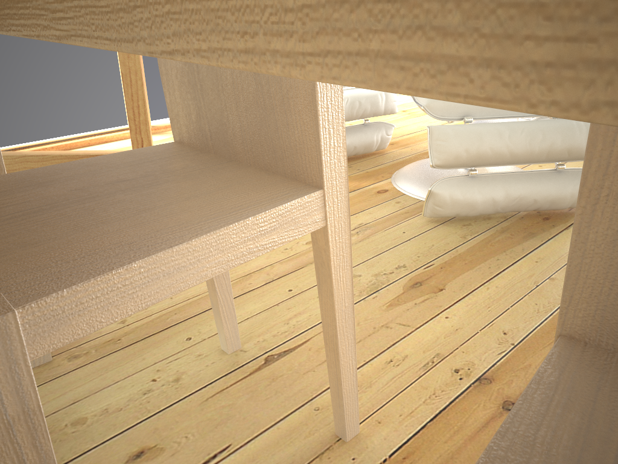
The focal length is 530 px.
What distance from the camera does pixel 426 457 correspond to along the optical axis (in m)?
0.82

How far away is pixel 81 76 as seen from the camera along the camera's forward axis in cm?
204

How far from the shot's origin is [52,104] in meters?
2.09

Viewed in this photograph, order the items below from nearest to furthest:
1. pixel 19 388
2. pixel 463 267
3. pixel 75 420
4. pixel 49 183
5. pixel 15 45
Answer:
1. pixel 19 388
2. pixel 49 183
3. pixel 75 420
4. pixel 463 267
5. pixel 15 45

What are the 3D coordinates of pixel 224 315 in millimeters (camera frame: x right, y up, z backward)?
(-162, -191, -1027)

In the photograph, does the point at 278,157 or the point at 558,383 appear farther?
the point at 278,157

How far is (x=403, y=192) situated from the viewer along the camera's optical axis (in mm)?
1911

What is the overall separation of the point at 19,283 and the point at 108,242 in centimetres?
9

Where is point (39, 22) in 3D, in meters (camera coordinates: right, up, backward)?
(-0.20, 0.14, -0.39)

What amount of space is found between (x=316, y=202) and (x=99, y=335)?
718 millimetres

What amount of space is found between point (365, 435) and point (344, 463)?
0.22ft

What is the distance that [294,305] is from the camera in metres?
1.23

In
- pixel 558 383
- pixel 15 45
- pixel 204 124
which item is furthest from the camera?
pixel 15 45

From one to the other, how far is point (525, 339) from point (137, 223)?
85 centimetres

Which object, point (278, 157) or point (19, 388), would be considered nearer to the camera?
point (19, 388)

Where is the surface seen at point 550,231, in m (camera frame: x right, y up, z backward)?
(0.71, -0.04, -1.58)

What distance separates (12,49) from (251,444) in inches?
72.4

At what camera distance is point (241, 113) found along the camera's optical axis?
716 millimetres

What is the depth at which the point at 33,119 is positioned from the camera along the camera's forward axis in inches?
83.2

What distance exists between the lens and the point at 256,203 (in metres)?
0.61

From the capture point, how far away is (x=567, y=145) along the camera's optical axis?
1564mm

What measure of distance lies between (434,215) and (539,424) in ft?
4.51

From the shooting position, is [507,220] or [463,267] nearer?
[463,267]
